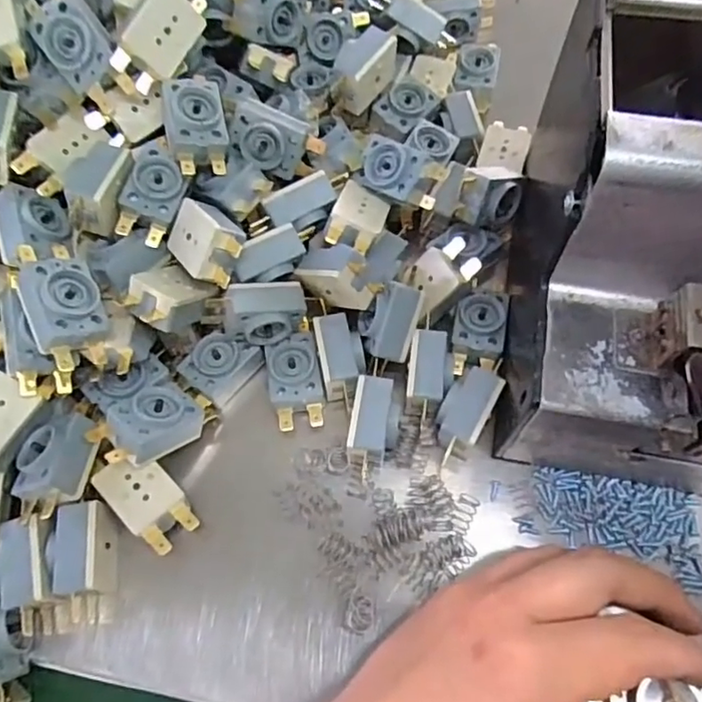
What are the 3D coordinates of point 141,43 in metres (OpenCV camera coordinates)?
(-0.098, -0.144, 0.273)

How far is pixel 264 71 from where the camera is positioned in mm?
325

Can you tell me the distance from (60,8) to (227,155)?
0.10 metres

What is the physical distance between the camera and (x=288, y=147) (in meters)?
0.29

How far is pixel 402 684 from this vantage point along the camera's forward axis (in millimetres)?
205

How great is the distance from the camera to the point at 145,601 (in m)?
0.27

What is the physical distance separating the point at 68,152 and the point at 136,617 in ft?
0.73

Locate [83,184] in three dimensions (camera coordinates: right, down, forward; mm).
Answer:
(-123, -76, 268)

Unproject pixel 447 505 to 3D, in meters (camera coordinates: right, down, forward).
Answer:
(0.045, 0.072, 0.272)

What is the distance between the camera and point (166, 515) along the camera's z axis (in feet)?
0.86

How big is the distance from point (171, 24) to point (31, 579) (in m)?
0.26

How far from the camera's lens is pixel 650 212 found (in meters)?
0.20

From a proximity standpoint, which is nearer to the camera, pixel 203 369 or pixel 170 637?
pixel 170 637

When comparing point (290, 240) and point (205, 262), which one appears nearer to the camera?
point (205, 262)

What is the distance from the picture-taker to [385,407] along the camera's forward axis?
0.27m

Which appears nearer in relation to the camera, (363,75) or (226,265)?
(226,265)

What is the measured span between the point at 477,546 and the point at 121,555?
0.542ft

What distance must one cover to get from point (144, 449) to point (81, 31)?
19.3 centimetres

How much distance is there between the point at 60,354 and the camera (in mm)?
248

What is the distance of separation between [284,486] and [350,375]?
0.06 m

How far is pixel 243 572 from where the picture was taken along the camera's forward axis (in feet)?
0.88
